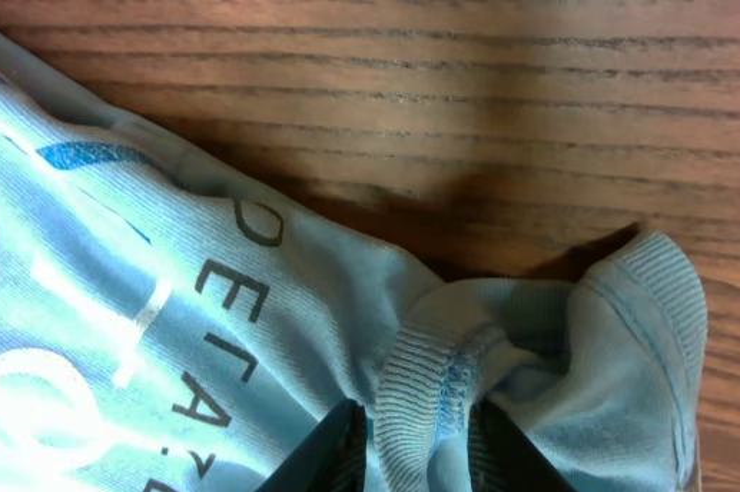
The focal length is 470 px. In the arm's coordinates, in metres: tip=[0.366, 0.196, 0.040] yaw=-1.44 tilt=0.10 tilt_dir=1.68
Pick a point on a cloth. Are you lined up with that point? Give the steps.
Cloth: pixel (185, 313)
Where the gripper would land: (419, 393)
Error right in the image ~ -0.060 m
Error up in the image ~ 0.008 m
Image right, in the arm's axes = (cos(yaw), sin(yaw)) = (cos(-1.44), sin(-1.44)) = (0.130, -0.991)
Image up, in the arm's axes = (-sin(yaw), cos(yaw)) = (0.991, 0.130)
Move = error right * image right + error up * image up = -0.060 * (0.130, -0.991) + 0.008 * (0.991, 0.130) = (0.000, 0.060) m
Goal = tip + move = (0.366, 0.196) + (0.000, 0.060) = (0.366, 0.256) m
Distance to move = sqrt(0.000**2 + 0.060**2) = 0.060 m
Lined up (within 0.02 m)? 0.060 >= 0.02, so no
